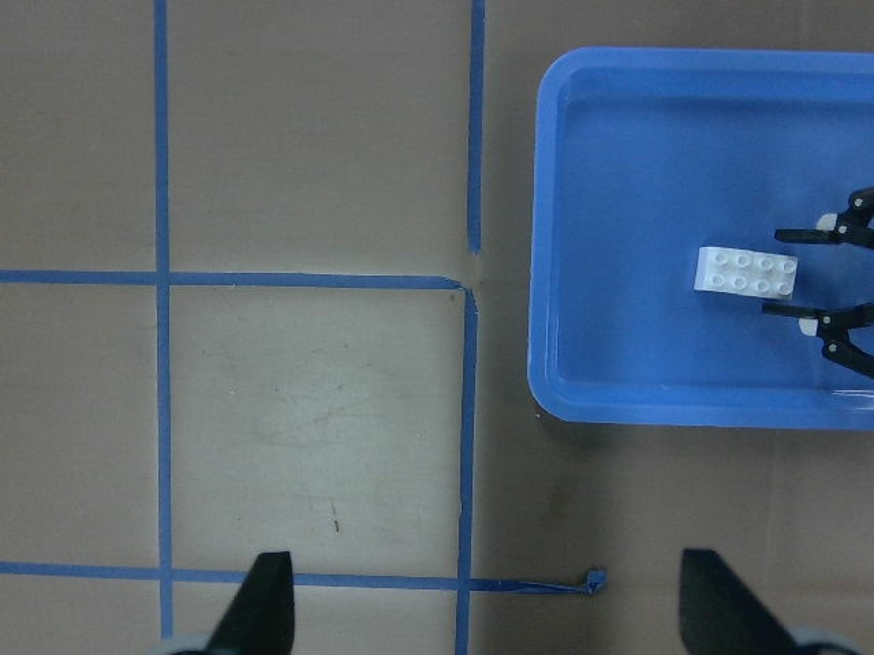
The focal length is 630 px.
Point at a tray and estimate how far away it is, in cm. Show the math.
Position in the image: (642, 179)
Edges: (699, 424), (708, 49)
Size in pixels = √((708 − 699)² + (424 − 49)²) = 375 px
True size ≈ 26.4 cm
Depth = focal length × true size / size in pixels = 630 × 26.4 / 375 = 44.4 cm
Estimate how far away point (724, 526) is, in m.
0.49
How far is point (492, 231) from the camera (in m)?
0.48
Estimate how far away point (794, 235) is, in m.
0.46
